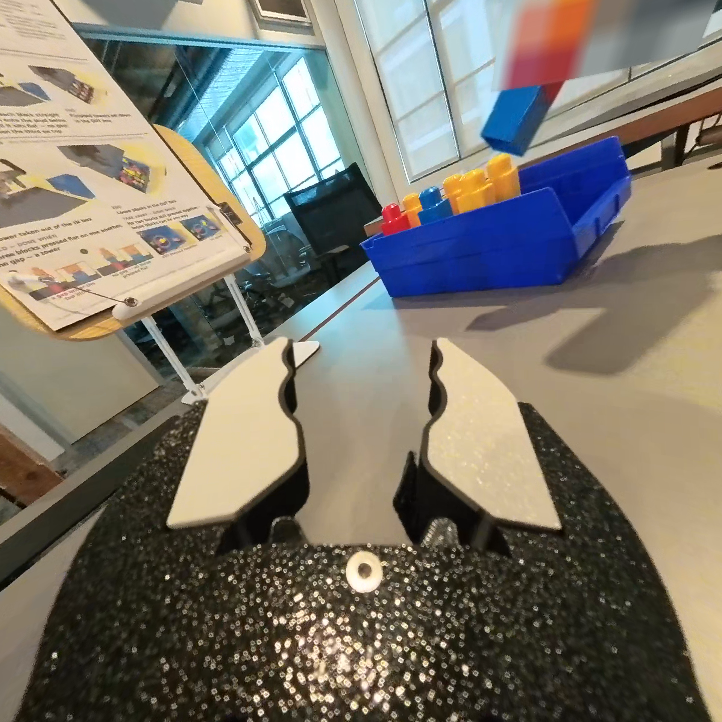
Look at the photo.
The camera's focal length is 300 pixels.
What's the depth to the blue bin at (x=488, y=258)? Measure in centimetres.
36.1 centimetres
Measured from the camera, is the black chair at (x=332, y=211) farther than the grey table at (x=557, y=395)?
yes
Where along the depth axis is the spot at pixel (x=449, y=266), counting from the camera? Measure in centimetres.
40.5 centimetres
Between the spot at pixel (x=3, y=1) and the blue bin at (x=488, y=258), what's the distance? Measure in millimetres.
657 millimetres
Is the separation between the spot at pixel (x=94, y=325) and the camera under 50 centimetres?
yes
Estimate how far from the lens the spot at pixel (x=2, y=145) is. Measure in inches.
12.5 inches
